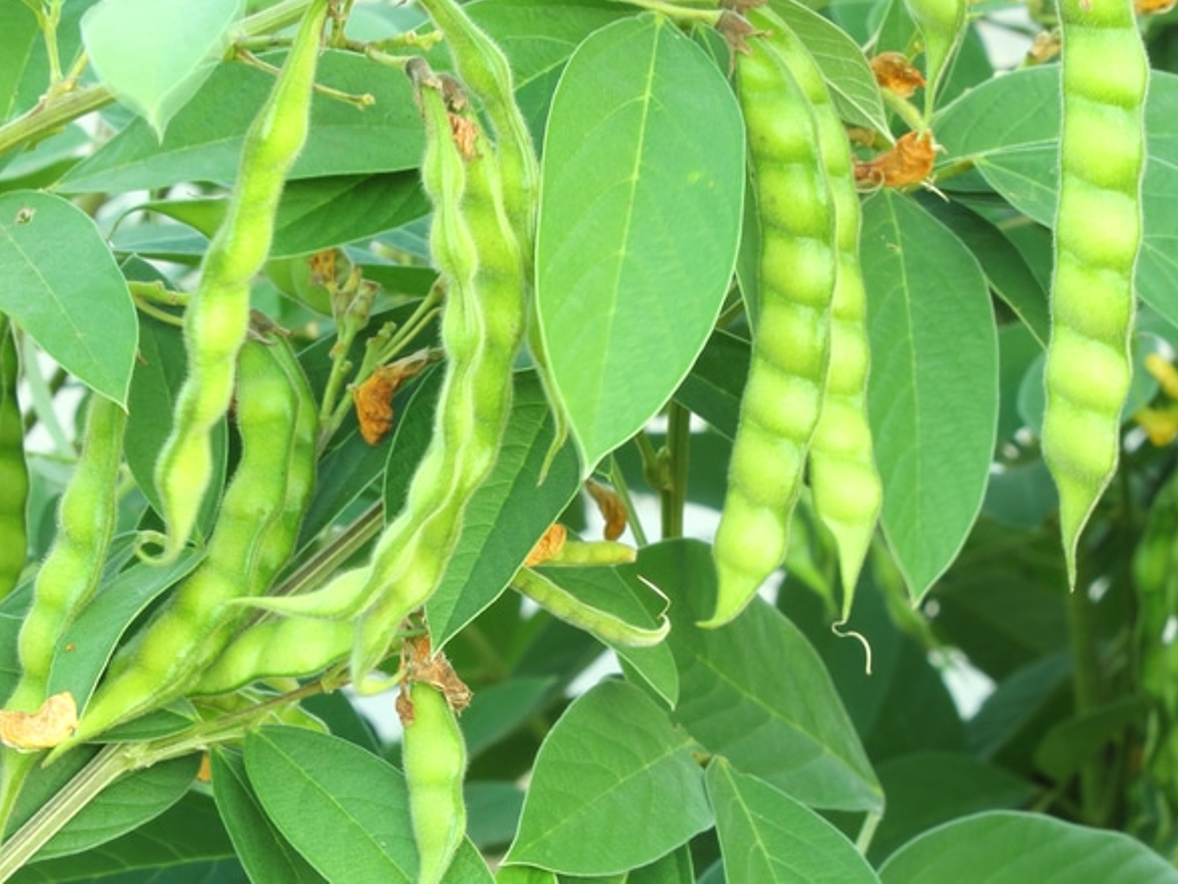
Question: Estimate the camera's range to the young pod near (x=1090, y=226).
Answer: The distance between the camera and the young pod near (x=1090, y=226) comes out to 14.8 inches.

Question: What's the camera-distance offset of the surface at (x=1016, y=157) beyond the surface at (x=606, y=350)?
Answer: Relative to the camera, the surface at (x=1016, y=157) is deeper than the surface at (x=606, y=350) by 3.4 inches.

Question: Give the depth of the green leaf near (x=634, y=224) relative to the camera.
Answer: The estimated depth of the green leaf near (x=634, y=224) from the camera is 14.0 inches.

Question: How far is the surface at (x=159, y=595) from where the picture was taken?
Answer: The camera sees the surface at (x=159, y=595) at a depth of 15.7 inches.

Question: What's the range from the camera to the surface at (x=354, y=123)?
Answer: The camera sees the surface at (x=354, y=123) at a depth of 15.8 inches.

Question: What is the true 3D distance from the young pod near (x=1090, y=226) to the green leaf near (x=634, y=224)?
Answer: The straight-line distance between the young pod near (x=1090, y=226) and the green leaf near (x=634, y=224) is 2.4 inches.

